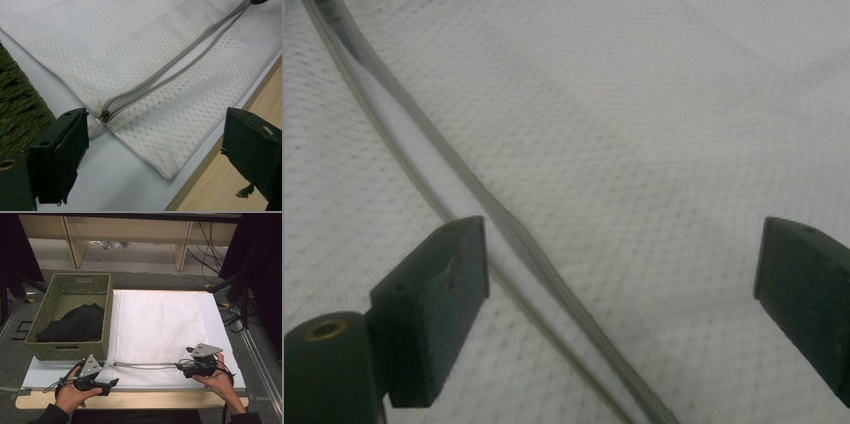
Q: Please determine how far apart the zipper at (479, 204) and the surface at (551, 113) are.
[A] 0.15 metres [B] 0.11 metres [C] 0.07 metres [D] 0.05 metres
A: [C]
Q: what is distance between the surface at (833, 71) and the surface at (290, 57)
[A] 0.36 metres [B] 0.20 metres [C] 0.64 metres [D] 0.11 metres
A: [A]
Q: Along the camera's depth axis, how much farther is the surface at (808, 27) than the zipper at (479, 204)?
[A] 0.13 metres [B] 0.07 metres
A: [A]
Q: In this photo, does the surface at (290, 57) lie less than 0.3 metres from the point the shot was taken from?
[A] Yes [B] No
A: [A]
Q: What's the distance between the surface at (346, 157) and the surface at (808, 27)?
[A] 0.35 metres [B] 0.20 metres
A: [A]
Q: In this picture, how far from the camera is the surface at (551, 113)?
[A] 0.42 metres [B] 0.22 metres
A: [B]
Q: Can you tell how far the surface at (346, 157) is from the camera?
[A] 0.18 metres [B] 0.29 metres [C] 0.08 metres [D] 0.12 metres
A: [A]
Q: What's the camera's distance to the surface at (686, 47)?
[A] 0.17 metres [B] 0.27 metres [C] 0.10 metres [D] 0.06 metres
A: [B]
